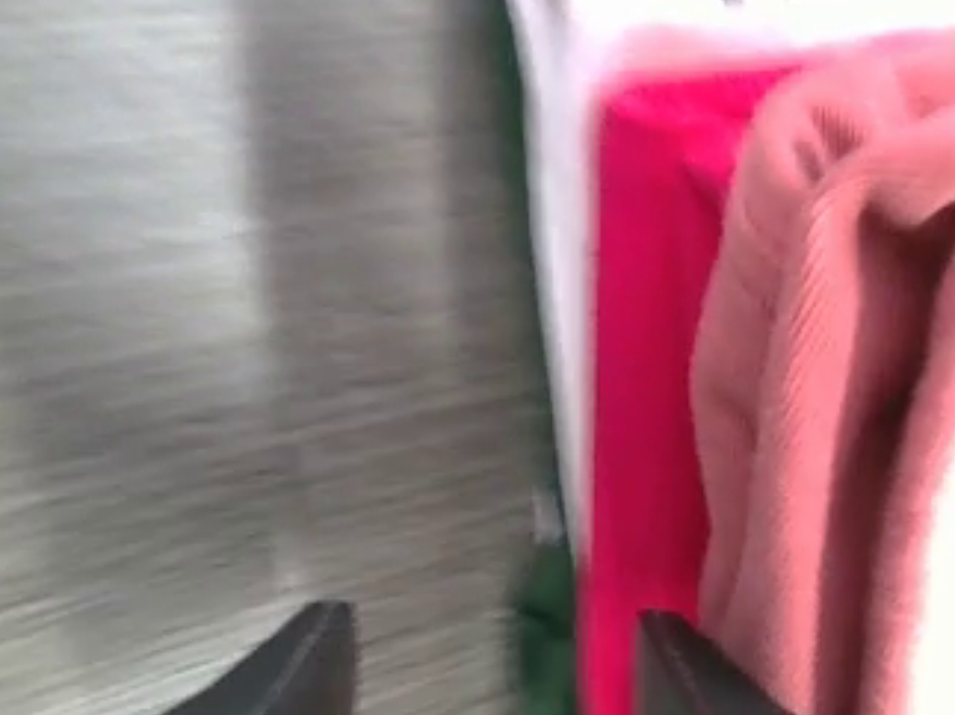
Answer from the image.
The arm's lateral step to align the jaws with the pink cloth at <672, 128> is 21 millimetres right.
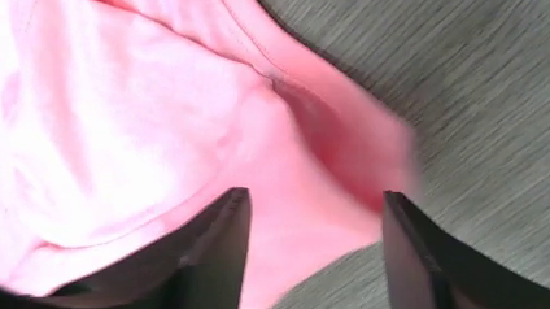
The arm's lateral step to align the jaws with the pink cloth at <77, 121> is 138 millimetres left.
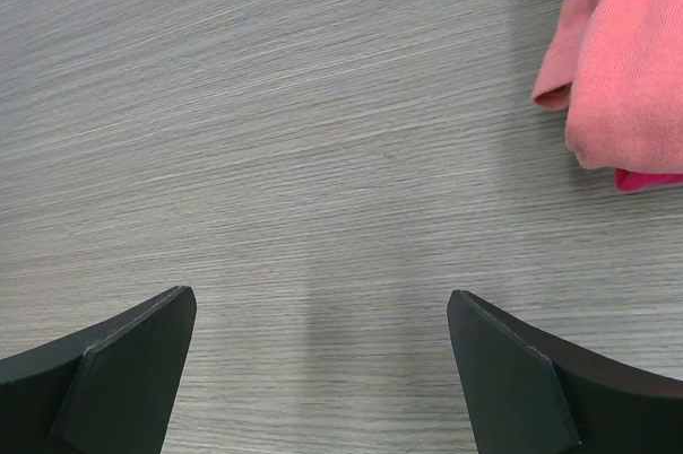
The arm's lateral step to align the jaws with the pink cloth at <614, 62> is 86 millimetres right.
